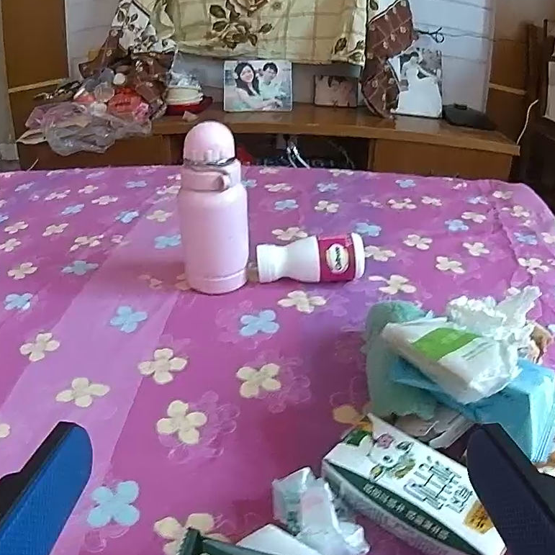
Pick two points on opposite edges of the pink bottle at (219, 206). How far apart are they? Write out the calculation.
Real span ≈ 6.6 cm
Edges: (178, 209), (247, 205)
Apparent span = √((247 - 178)² + (209 - 205)²) = 69 px
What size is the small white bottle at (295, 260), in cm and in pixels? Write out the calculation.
Real span ≈ 11.0 cm
Edges: (257, 263), (364, 256)
Apparent span = √((364 - 257)² + (263 - 256)²) = 107 px
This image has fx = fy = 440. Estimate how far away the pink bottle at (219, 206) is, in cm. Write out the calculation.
Depth = focal length · real span / apparent span = 440 · 6.6 / 69 = 42.1 cm
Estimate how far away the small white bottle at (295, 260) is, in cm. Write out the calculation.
Depth = focal length · real span / apparent span = 440 · 11.0 / 107 = 45.2 cm
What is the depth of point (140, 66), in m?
1.372
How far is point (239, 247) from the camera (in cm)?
43.9
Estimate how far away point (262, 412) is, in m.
0.324
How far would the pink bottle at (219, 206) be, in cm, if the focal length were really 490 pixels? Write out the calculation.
Depth = focal length · real span / apparent span = 490 · 6.6 / 69 = 46.9 cm
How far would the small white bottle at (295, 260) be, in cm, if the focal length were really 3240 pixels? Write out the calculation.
Depth = focal length · real span / apparent span = 3240 · 11.0 / 107 = 333.1 cm
